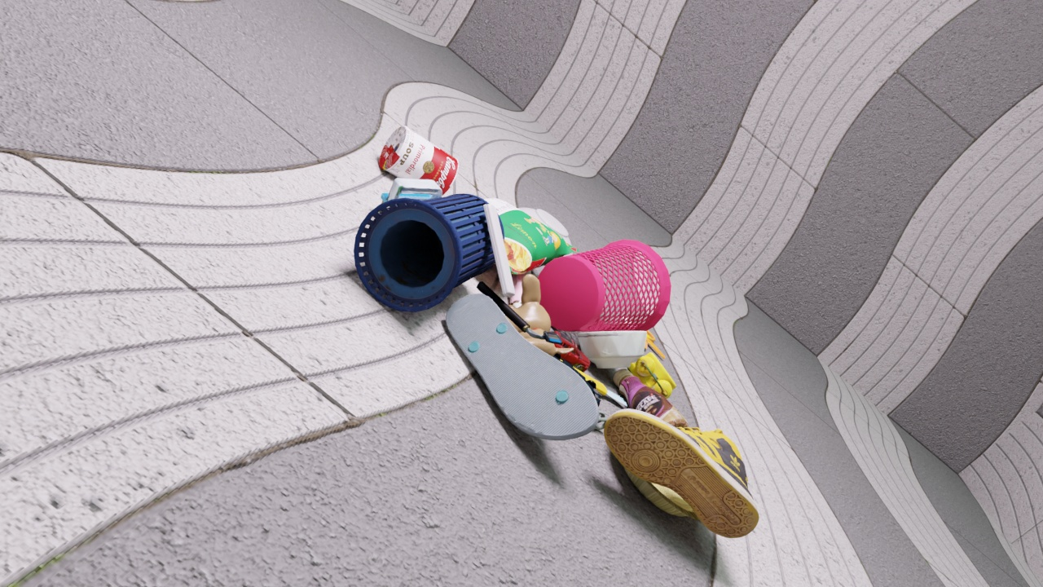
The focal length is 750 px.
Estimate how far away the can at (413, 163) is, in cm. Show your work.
Edges: (384, 144), (455, 177)
True size parallel to the image plane ≈ 14.1 cm
Size in pixels = sqrt((455 - 384)^2 + (177 - 144)^2) = 78 px
Depth = focal length * true size / size in pixels = 750 * 14.1 / 78 = 135.6 cm
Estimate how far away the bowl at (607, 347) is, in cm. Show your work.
Edges: (579, 346), (646, 344)
True size parallel to the image plane ≈ 11.3 cm
Size in pixels = sqrt((646 - 579)^2 + (346 - 344)^2) = 67 px
Depth = focal length * true size / size in pixels = 750 * 11.3 / 67 = 126.5 cm
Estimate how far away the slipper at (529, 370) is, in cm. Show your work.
Edges: (446, 312), (587, 433)
True size parallel to the image plane ≈ 23.6 cm
Size in pixels = sqrt((587 - 446)^2 + (433 - 312)^2) = 186 px
Depth = focal length * true size / size in pixels = 750 * 23.6 / 186 = 95.2 cm
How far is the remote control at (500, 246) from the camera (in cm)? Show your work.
Edges: (489, 203), (510, 302)
True size parallel to the image plane ≈ 13.8 cm
Size in pixels = sqrt((510 - 489)^2 + (302 - 203)^2) = 101 px
Depth = focal length * true size / size in pixels = 750 * 13.8 / 101 = 102.5 cm
